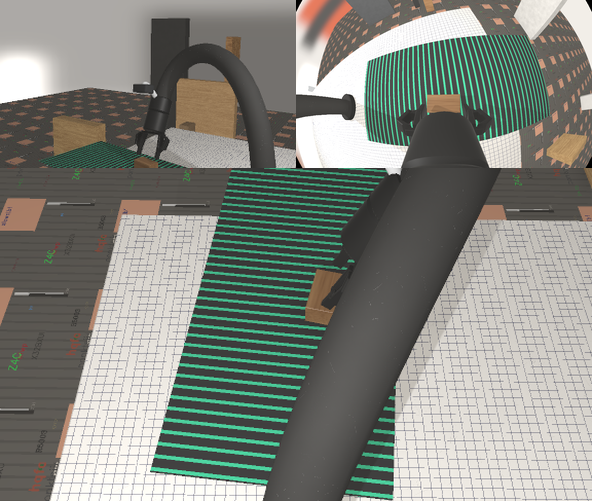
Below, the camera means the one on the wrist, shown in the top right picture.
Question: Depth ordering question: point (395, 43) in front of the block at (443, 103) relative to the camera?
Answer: Nope

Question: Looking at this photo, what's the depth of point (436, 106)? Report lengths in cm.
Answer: Approximately 18.5 cm

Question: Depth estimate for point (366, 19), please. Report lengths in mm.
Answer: Approximately 1262 mm

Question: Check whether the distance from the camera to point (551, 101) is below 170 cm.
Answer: Yep

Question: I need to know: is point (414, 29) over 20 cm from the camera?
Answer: Yep

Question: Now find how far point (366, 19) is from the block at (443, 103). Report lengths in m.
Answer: Approximately 2.205 m

